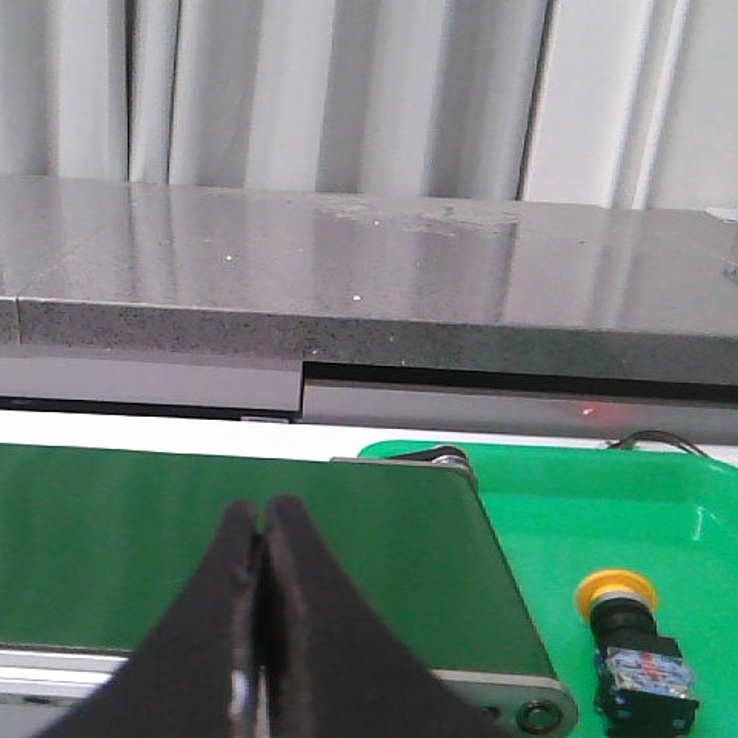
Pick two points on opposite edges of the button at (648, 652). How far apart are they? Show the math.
Physical size ≈ 3.8 cm
Edge pixels: (595, 662), (678, 647)
Size in pixels = √((678 − 595)² + (662 − 647)²) = 84 px
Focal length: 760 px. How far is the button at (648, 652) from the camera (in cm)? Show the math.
Depth = focal length × physical size / size in pixels = 760 × 3.8 / 84 = 34.4 cm
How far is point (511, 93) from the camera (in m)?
1.114
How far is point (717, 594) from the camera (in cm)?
42.7
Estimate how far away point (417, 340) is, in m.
0.582
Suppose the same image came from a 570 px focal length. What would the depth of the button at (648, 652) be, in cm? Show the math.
Depth = focal length × physical size / size in pixels = 570 × 3.8 / 84 = 25.8 cm
